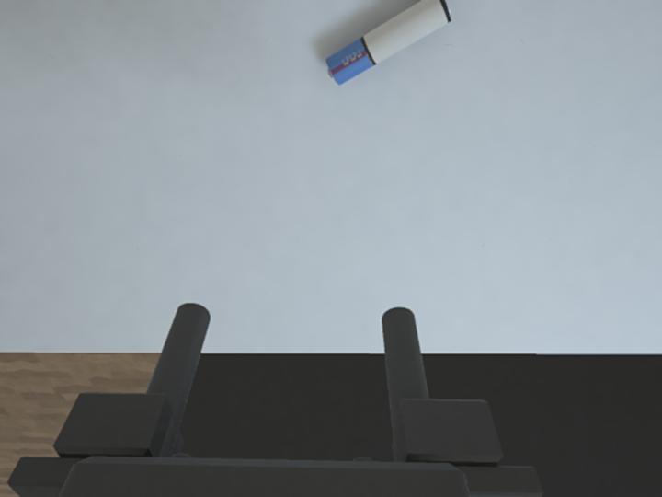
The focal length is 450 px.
Q: Compute the depth of the battery at (388, 40) in camera coordinates. (in cm) Digits only.
A: 15.2
Q: the depth at the spot at pixel (183, 422) in cm? Digits only.
A: 60.2
Q: If I'm looking through this camera, how far away is the spot at pixel (445, 70) in cm? Digits only.
A: 16.8
Q: Is the spot at pixel (466, 381) or is the spot at pixel (172, 43) the farther one from the camera?
A: spot at pixel (466, 381)
